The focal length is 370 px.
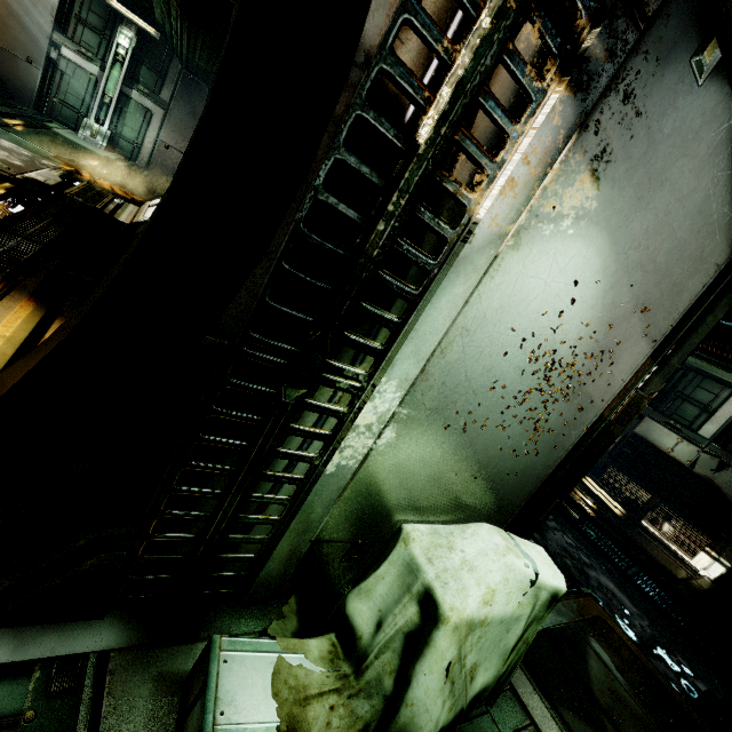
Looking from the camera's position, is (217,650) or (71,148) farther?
(71,148)

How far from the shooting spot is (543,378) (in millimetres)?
1793

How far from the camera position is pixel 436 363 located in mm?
1599

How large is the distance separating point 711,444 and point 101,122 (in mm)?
22459

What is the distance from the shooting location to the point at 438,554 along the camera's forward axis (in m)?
1.60

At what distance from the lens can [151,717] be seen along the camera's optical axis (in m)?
1.33

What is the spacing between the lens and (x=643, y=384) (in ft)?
8.12

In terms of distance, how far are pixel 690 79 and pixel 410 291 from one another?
4.42 ft

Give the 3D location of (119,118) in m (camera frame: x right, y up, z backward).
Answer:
(-9.42, 9.46, -13.98)

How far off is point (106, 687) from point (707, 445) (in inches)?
529

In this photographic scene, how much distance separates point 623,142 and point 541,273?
551 mm

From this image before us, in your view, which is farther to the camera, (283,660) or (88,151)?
(88,151)

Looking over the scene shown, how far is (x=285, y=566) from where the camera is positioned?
183 cm

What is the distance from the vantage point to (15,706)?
120 centimetres

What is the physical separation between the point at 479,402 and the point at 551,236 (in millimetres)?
819

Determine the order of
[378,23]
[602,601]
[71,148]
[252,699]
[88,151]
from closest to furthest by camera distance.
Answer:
[378,23], [252,699], [602,601], [71,148], [88,151]

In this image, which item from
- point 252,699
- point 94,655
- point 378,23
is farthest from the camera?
point 94,655

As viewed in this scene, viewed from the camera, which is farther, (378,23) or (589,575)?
(589,575)

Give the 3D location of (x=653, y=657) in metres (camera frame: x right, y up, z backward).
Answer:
(5.02, -5.08, -6.39)

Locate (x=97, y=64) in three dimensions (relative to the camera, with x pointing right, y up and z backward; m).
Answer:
(-9.58, 10.76, -13.07)

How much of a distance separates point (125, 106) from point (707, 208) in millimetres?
18584

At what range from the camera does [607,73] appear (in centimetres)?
122

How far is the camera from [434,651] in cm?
136
